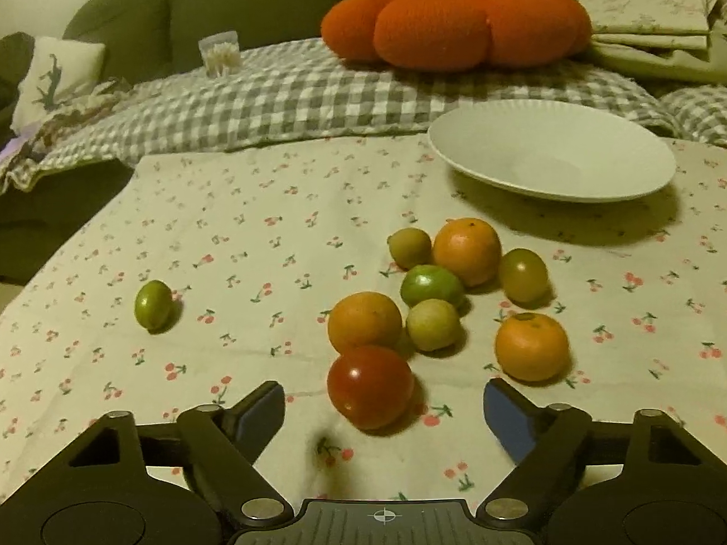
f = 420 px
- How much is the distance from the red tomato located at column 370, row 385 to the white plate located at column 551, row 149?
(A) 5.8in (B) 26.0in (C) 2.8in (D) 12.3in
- D
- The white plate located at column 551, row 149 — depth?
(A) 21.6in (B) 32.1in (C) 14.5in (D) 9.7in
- C
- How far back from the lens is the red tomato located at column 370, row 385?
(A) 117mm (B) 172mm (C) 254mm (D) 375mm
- B
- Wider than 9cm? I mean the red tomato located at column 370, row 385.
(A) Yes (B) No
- B
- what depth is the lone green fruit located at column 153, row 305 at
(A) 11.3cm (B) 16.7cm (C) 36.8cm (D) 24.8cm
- D
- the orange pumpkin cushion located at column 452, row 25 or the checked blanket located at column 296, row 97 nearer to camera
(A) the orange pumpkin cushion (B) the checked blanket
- A
